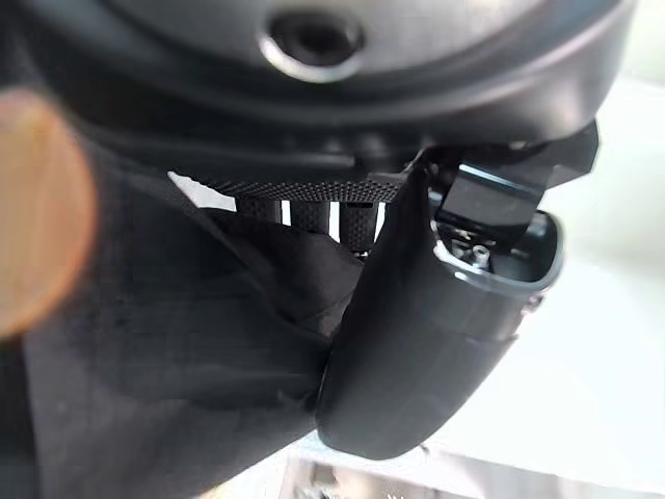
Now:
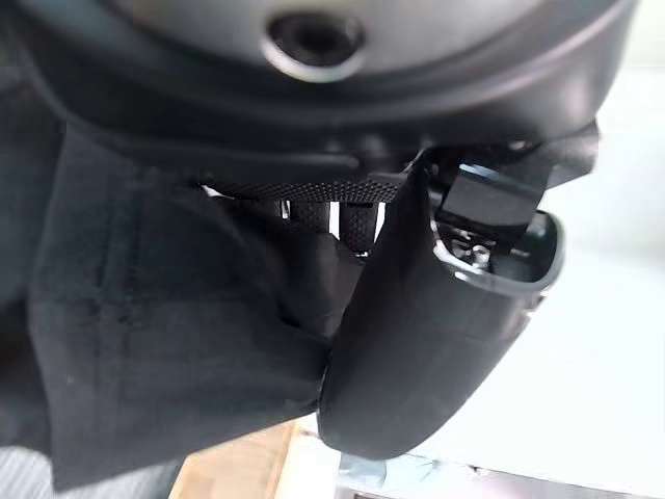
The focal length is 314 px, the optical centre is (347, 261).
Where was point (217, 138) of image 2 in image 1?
on the gripper
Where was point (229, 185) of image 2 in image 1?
on the gripper
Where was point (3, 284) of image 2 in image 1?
out of view
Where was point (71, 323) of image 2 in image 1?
moved
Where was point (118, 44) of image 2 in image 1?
on the gripper
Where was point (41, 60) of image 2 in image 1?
on the gripper
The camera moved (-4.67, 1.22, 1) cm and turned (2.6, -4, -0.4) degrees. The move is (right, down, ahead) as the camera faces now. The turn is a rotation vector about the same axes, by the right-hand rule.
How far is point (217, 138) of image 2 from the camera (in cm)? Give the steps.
Same point in image 1: it moves with the camera, so can't triangulate
Estimated depth: about 5.4 cm
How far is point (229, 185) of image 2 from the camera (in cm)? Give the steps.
Same point in image 1: it moves with the camera, so can't triangulate
Estimated depth: about 8.7 cm
